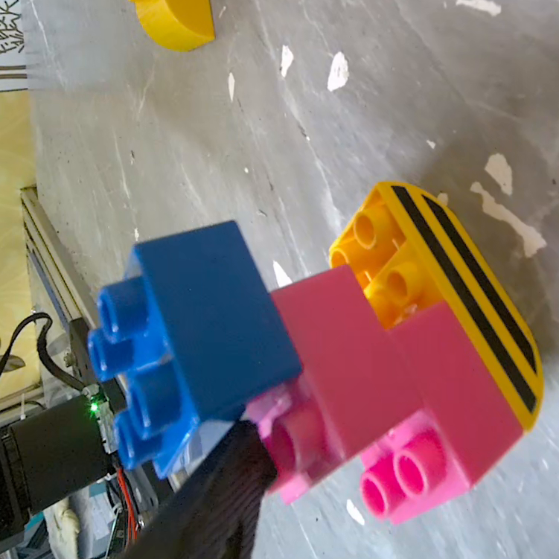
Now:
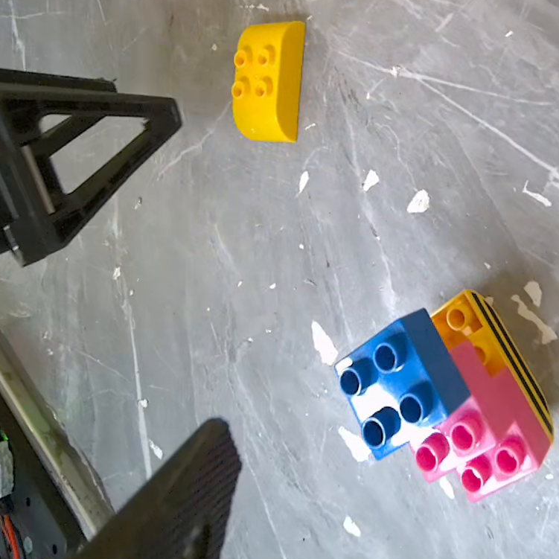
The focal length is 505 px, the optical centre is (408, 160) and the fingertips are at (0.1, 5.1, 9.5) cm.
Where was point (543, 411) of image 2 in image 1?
[524, 372]
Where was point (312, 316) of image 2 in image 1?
[272, 254]
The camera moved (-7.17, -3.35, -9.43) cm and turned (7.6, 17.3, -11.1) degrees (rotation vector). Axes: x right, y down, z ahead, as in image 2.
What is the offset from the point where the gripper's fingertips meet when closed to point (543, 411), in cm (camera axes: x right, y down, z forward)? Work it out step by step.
Match in image 1: (524, 372)
Lens distortion: small
Corrected for the turn = (524, 372) rotated by (-7.6, -17.3, 11.1) degrees = (321, 458)
Parallax in x = 321 − 543 = -222 px
Pixels from centre = 321 − 408 = -87 px
Depth = (focal length × move right − pixels from centre × move ahead) / parallax = (505 × (-7.17) − (-87) × (-9.43)) / (-222) = (-3620.85 − 820.41) / (-222) = -4441.26 / (-222) = 20.0 cm
Right of the camera ≈ 5.3 cm
Down from the camera ≈ 9.3 cm
From the fingertips = (right, down, depth) − fingertips = (5.3, 9.3, 20.0) − (0.1, 5.1, 9.5) = (5.2, 4.2, 10.5) cm
Is that point where the fingertips would close? no
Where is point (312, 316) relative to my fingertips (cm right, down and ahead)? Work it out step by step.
Match in image 1: (272, 254)
Lens distortion: small
Corrected for the turn = (272, 254) rotated by (-7.6, -17.3, 11.1) degrees = (53, 295)
Parallax in x = 53 − 312 = -259 px
Pixels from centre = 53 − 408 = -355 px
Depth = (focal length × move right − pixels from centre × move ahead) / parallax = (505 × (-7.17) − (-355) × (-9.43)) / (-259) = (-3620.85 − 3347.65) / (-259) = -6968.5 / (-259) = 26.9 cm
Right of the camera ≈ -5.2 cm
Down from the camera ≈ 7.8 cm
From the fingertips = (right, down, depth) − fingertips = (-5.2, 7.8, 26.9) − (0.1, 5.1, 9.5) = (-5.3, 2.7, 17.4) cm
Is that point where the fingertips would close? no
